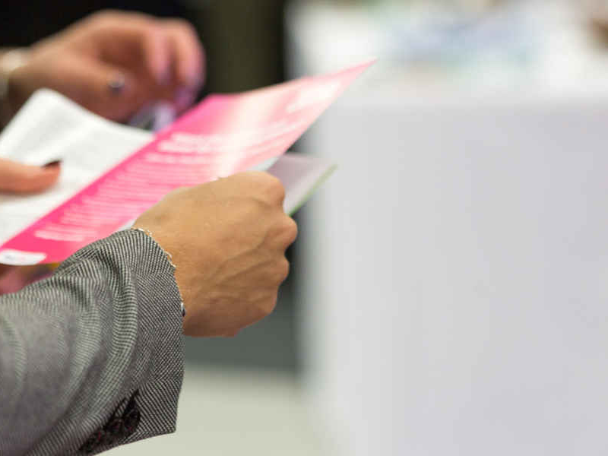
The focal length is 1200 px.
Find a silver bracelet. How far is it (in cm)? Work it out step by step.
Position in the image: (167, 257)
Edge pixels: (144, 228), (185, 315)
Span in the image = √((185 − 144)² + (315 − 228)²) = 96 px
True span ≈ 5.3 cm
Depth = focal length × true span / span in the image = 1200 × 5.3 / 96 = 66.2 cm
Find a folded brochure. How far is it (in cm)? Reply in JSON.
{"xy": [146, 162], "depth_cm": 78.8}
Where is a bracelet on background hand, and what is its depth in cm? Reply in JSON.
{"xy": [4, 83], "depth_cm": 101.5}
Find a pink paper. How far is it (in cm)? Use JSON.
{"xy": [180, 162], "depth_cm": 77.2}
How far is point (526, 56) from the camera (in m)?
1.314
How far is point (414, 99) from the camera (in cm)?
122.4
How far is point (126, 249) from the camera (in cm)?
63.4
